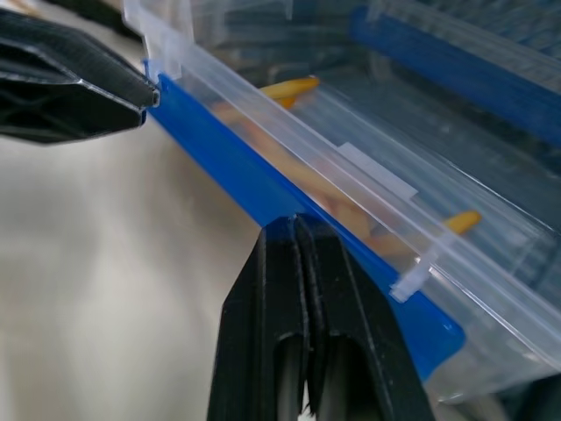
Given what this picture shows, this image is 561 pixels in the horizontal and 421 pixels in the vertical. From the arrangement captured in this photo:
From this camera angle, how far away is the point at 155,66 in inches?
5.48

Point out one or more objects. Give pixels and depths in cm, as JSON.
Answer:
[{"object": "container", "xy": [377, 149], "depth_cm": 20.1}]

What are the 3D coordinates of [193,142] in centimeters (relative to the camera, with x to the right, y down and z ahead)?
(-3.4, -2.8, 14.2)

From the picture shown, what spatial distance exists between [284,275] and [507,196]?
181 mm

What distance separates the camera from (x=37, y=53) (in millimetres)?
80

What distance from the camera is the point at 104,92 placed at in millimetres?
89

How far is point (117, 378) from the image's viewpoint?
139 mm

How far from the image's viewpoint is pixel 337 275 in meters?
0.07

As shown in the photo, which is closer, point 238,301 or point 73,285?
point 238,301

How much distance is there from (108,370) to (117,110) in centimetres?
10.7

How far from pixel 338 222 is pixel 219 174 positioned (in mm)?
59

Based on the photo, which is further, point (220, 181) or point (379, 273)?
point (220, 181)

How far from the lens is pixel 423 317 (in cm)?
8.6

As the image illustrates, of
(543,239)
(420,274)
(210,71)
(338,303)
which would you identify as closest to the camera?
(338,303)

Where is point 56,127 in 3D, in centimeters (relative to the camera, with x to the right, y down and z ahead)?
(-5.8, -2.2, 9.0)

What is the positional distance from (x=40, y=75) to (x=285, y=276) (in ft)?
0.24

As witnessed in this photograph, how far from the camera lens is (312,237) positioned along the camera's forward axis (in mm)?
74

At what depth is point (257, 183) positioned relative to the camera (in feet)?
0.39
